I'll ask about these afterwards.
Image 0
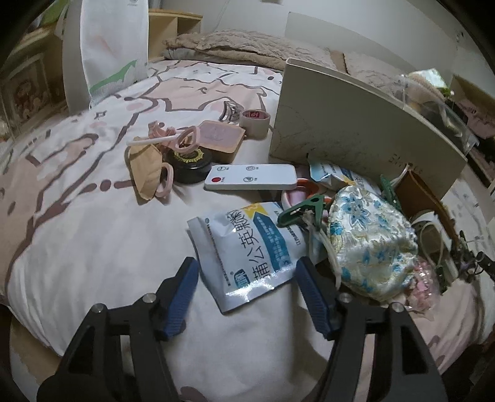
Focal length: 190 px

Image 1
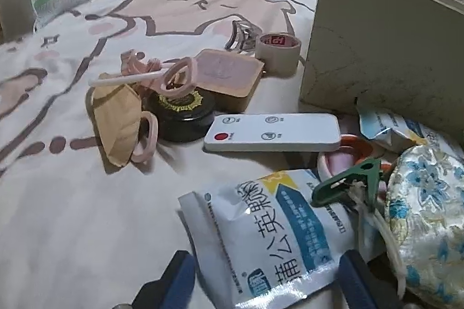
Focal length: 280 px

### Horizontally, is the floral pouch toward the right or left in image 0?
Right.

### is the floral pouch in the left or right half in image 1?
Right.

